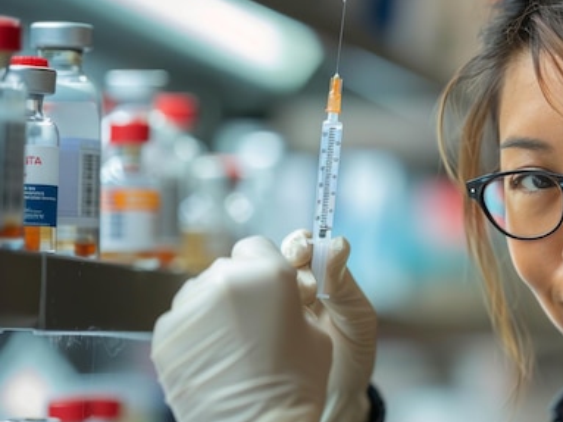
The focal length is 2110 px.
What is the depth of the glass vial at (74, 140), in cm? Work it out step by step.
Edges: (59, 21), (89, 258)
True size ~ 13.7 cm
Size in the image = sqrt((89 - 59)**2 + (258 - 21)**2) = 239 px
Depth = focal length * true size / size in the image = 2110 * 13.7 / 239 = 120.9 cm
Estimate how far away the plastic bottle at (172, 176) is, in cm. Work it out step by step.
Edges: (190, 93), (163, 265)
True size ~ 12.8 cm
Size in the image = sqrt((190 - 163)**2 + (265 - 93)**2) = 174 px
Depth = focal length * true size / size in the image = 2110 * 12.8 / 174 = 155.2 cm
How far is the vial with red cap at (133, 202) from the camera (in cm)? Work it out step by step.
Edges: (130, 119), (130, 264)
True size ~ 9.5 cm
Size in the image = 264 - 119 = 145 px
Depth = focal length * true size / size in the image = 2110 * 9.5 / 145 = 138.2 cm
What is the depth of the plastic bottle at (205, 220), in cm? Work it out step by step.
Edges: (205, 154), (200, 271)
True size ~ 9.1 cm
Size in the image = sqrt((205 - 200)**2 + (271 - 154)**2) = 117 px
Depth = focal length * true size / size in the image = 2110 * 9.1 / 117 = 164.1 cm
